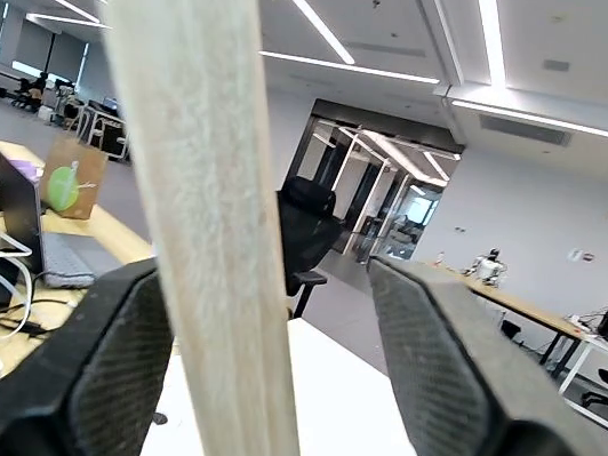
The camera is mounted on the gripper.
I need to know which of point (x=89, y=180) and point (x=430, y=328) is farther from the camera.
A. point (x=89, y=180)
B. point (x=430, y=328)
A. point (x=89, y=180)
Camera-wise, point (x=80, y=216) or point (x=128, y=334), which is closer?
A. point (x=80, y=216)
B. point (x=128, y=334)
B. point (x=128, y=334)
Is point (x=254, y=225) further back in the scene than point (x=33, y=302)?
A. No
B. Yes
A. No
Tell me how far into the scene point (x=45, y=348) sits, measured from the camera.
A. 5.3 cm
B. 8.2 cm
C. 3.4 cm
D. 2.2 cm
A. 5.3 cm
Now find how far point (x=254, y=225) is from point (x=430, y=328).
A. 7.6 cm
B. 3.7 cm
B. 3.7 cm
